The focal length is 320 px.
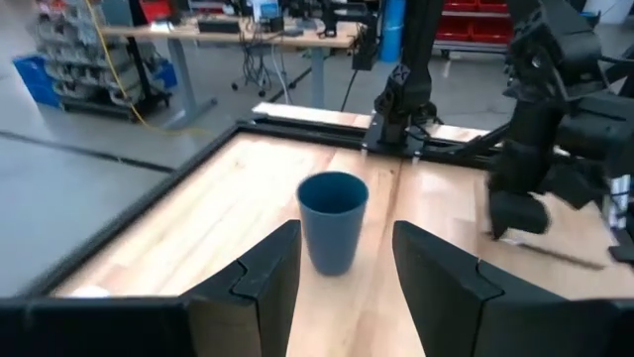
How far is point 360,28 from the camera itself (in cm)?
217.1

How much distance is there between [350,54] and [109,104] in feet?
7.673

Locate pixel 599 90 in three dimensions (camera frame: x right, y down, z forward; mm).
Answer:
(303, -98, 343)

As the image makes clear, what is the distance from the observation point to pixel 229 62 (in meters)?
4.581

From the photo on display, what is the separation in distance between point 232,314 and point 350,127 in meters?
0.754

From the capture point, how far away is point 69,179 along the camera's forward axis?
2.239 meters

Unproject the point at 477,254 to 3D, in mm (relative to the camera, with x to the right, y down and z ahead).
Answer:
(235, 108, 474)

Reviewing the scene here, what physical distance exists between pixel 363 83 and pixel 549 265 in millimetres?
3397

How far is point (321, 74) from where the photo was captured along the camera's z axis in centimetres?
258.4

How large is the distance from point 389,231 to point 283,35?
1948mm

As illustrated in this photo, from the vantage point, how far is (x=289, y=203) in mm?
575

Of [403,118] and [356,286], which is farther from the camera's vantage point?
[403,118]

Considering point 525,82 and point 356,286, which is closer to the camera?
point 525,82

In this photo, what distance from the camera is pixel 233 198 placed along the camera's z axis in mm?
587

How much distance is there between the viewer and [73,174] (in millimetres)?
2298

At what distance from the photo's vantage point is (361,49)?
2.188m

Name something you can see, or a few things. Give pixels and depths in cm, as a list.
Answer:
- blue cup [332,220]: 36.1 cm

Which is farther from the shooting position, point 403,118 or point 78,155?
point 78,155
